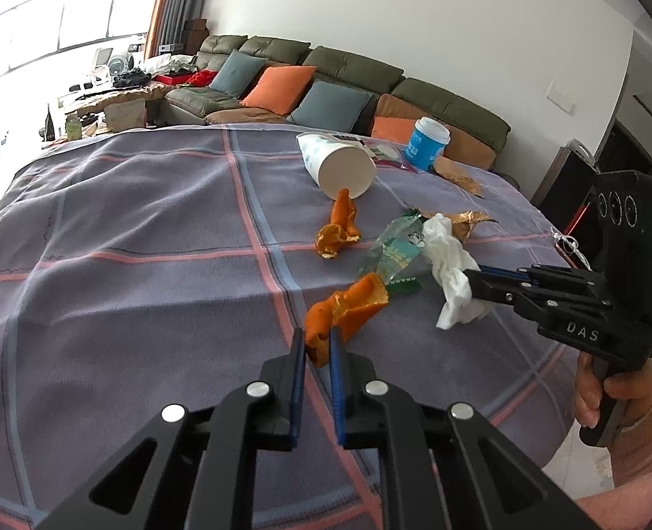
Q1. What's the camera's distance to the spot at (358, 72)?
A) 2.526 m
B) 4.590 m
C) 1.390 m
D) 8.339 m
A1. C) 1.390 m

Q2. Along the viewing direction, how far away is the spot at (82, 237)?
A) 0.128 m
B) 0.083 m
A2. A) 0.128 m

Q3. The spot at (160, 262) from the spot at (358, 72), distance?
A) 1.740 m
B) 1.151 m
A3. A) 1.740 m

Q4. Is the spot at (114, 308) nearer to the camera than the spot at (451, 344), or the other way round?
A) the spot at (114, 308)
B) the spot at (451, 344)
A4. A) the spot at (114, 308)

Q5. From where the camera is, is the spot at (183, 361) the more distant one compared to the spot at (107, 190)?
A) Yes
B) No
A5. B) No

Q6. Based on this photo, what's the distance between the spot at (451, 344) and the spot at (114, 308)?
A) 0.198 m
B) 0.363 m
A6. A) 0.198 m

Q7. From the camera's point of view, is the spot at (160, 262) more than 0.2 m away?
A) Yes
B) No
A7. B) No

